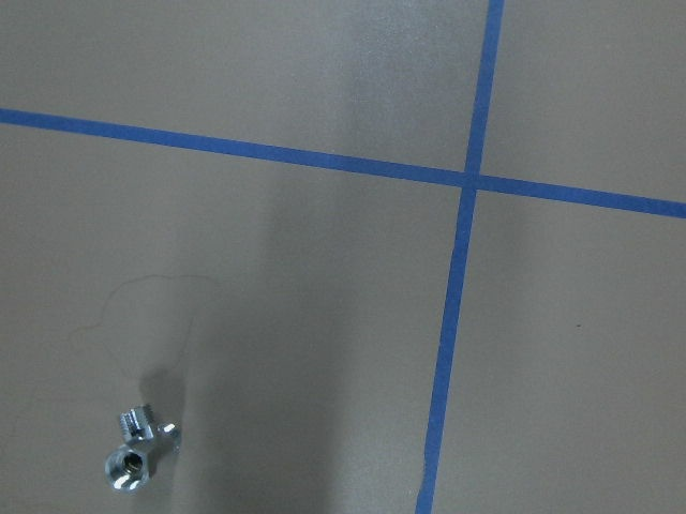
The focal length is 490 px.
Prompt: What's the straight distance from the spot at (543, 460) over to the spot at (385, 84), in meters? Format: JSON
Response: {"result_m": 0.268}

Prompt: Now find how far the spot at (179, 314) is from the spot at (385, 475). Report lengths in meters. Format: JSON
Response: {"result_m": 0.171}

Prompt: The spot at (547, 60) is less than 0.4 m from camera, true? Format: JSON
Response: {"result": true}

Prompt: For this image, determine the depth of the spot at (179, 314). Report lengths in meters. Format: JSON
Response: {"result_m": 0.330}

